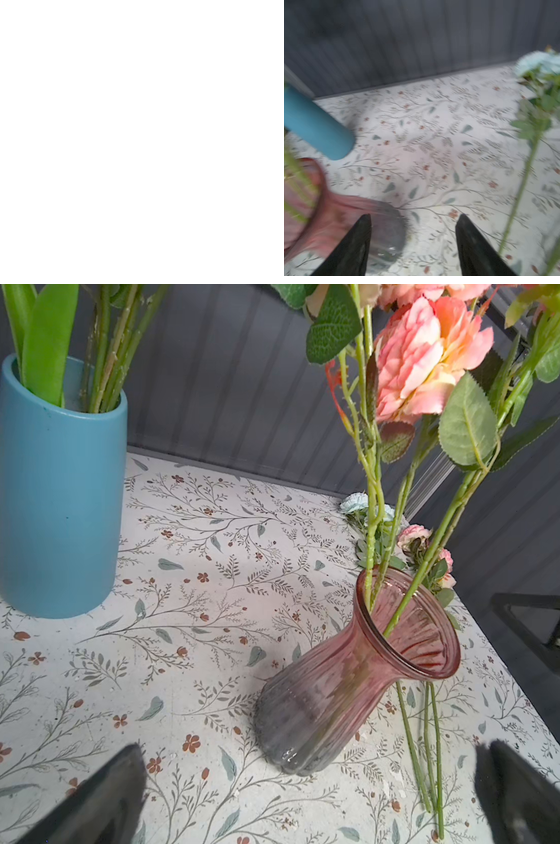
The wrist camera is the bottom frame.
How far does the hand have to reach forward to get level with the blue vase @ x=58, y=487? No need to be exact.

That'd be 18 cm.

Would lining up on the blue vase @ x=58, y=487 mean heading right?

no

